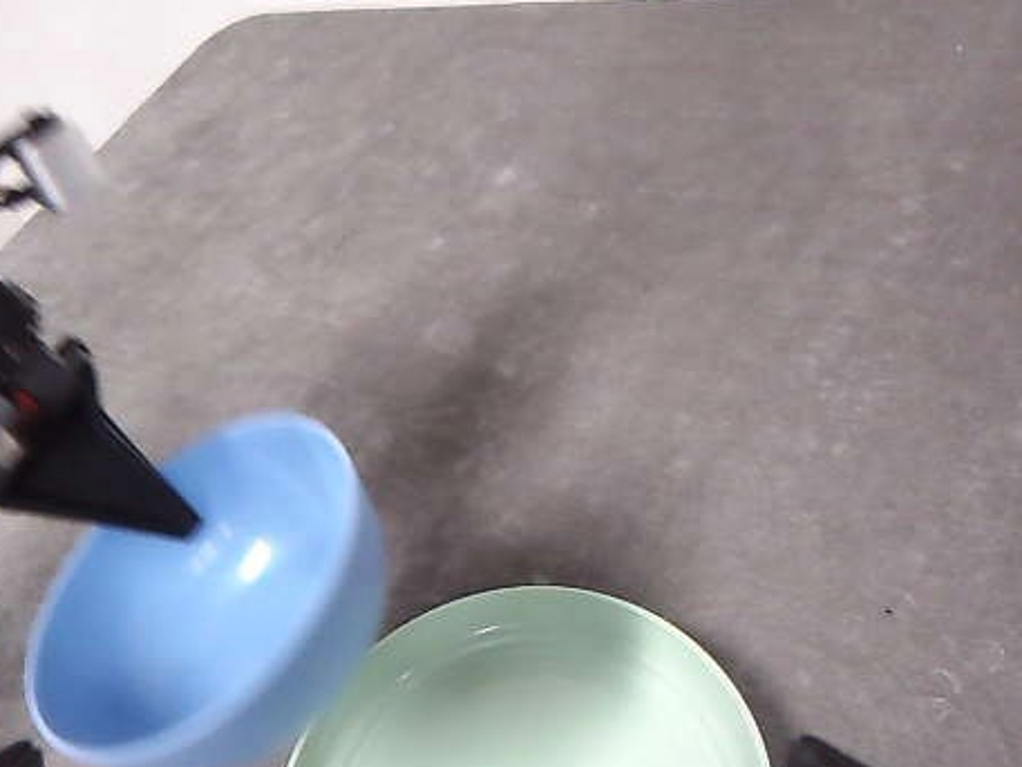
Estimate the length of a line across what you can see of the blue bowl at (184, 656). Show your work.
True span ≈ 13.4 cm
Edge pixels: (64, 753), (359, 482)
Span in the image = √((359 − 64)² + (753 − 482)²) = 401 px
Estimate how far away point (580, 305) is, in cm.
57.9
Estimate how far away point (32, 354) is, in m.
0.346
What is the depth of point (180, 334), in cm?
69.8
